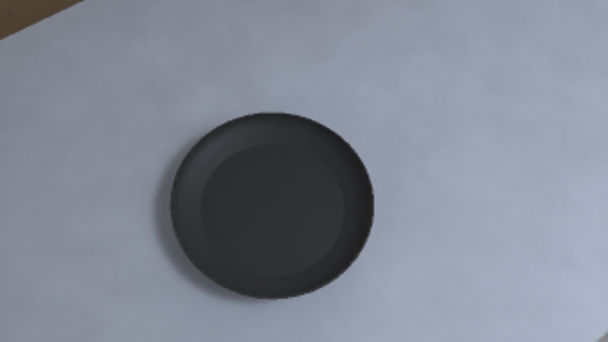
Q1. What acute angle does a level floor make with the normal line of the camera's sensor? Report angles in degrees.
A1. Around 62 degrees.

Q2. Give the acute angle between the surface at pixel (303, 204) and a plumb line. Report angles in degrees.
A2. Around 90 degrees.

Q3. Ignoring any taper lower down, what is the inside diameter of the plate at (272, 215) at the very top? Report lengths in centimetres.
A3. Around 18.1 cm.

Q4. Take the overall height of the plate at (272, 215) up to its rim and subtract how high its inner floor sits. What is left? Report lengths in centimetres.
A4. Around 1.9 cm.

